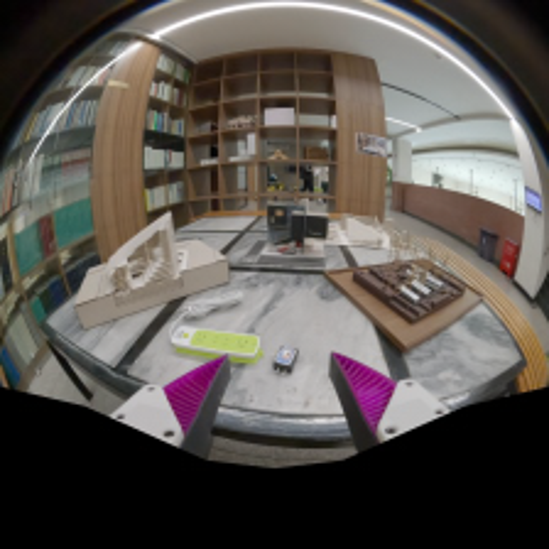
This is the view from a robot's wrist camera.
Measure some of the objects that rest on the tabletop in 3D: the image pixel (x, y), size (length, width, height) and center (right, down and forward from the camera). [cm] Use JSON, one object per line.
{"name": "small black electronic device", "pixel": [285, 359], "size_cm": [5.0, 3.7, 2.4], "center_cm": [2.2, 17.3, 40.6]}
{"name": "green white power strip", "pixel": [187, 339], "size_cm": [20.6, 5.8, 3.1], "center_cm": [-12.9, 15.7, 43.5]}

